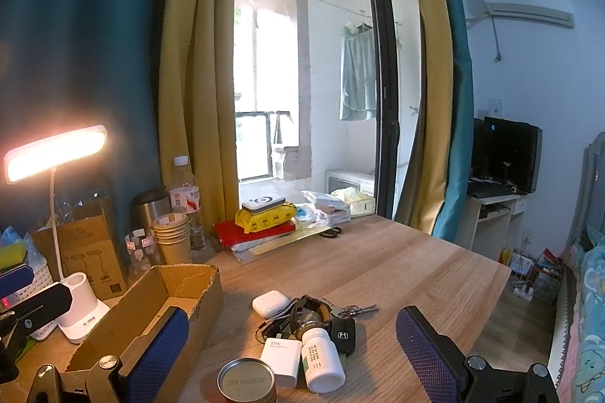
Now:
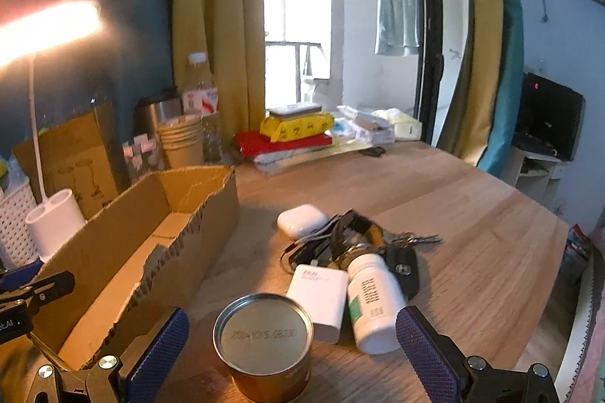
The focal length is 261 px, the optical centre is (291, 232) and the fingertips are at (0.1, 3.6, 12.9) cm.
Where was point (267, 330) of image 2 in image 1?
[248, 379]
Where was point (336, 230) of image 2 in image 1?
[293, 311]
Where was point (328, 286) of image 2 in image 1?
[288, 351]
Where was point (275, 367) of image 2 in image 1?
[254, 397]
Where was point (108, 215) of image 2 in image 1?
[125, 302]
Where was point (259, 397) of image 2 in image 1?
out of view
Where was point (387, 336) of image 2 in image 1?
[327, 380]
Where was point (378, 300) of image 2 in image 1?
[318, 358]
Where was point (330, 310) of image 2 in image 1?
[290, 366]
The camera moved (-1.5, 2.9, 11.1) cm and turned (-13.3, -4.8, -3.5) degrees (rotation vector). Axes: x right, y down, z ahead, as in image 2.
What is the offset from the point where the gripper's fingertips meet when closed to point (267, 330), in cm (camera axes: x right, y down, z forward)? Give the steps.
In image 1: (248, 379)
Lens distortion: too large to triangulate
Depth by eye: about 13.6 cm
Right of the camera: about -1.4 cm
Down from the camera: about 5.4 cm
From the fingertips = (right, down, depth) - fingertips = (-1.4, 5.4, 13.6) - (0.1, 3.6, 12.9) = (-1.5, 1.8, 0.7) cm
Between the fingers? no
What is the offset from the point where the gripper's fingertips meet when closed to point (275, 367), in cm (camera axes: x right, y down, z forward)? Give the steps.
In image 1: (254, 397)
Lens distortion: too large to triangulate
Depth by eye: about 11.7 cm
Right of the camera: about -0.8 cm
Down from the camera: about 6.7 cm
From the fingertips = (right, down, depth) - fingertips = (-0.8, 6.7, 11.7) - (0.1, 3.6, 12.9) = (-0.9, 3.1, -1.2) cm
Between the fingers? no
